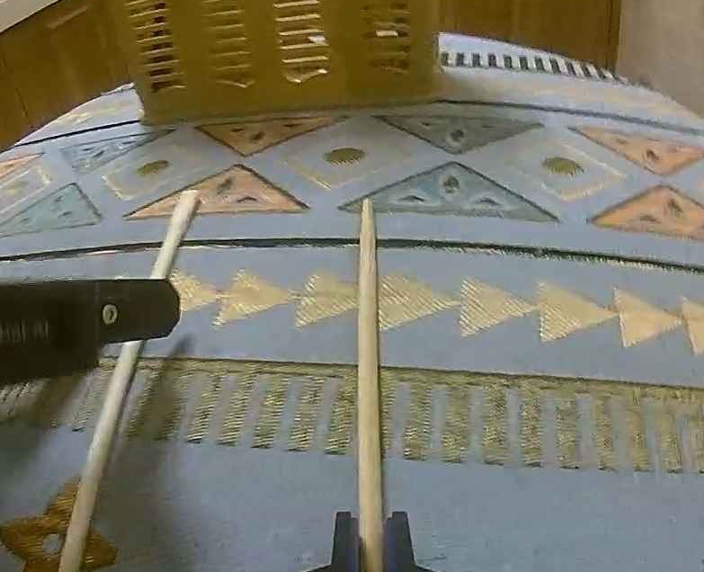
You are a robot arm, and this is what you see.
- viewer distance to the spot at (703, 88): 65 centimeters.
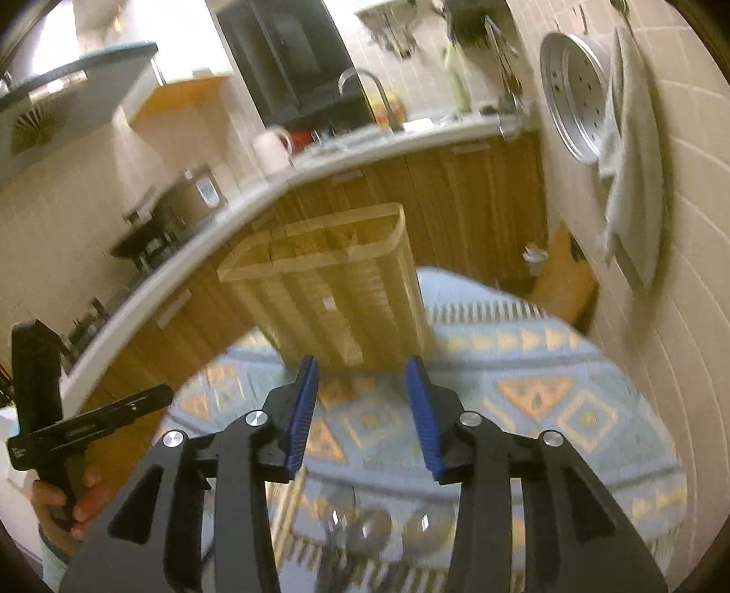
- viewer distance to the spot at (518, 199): 94 centimeters.
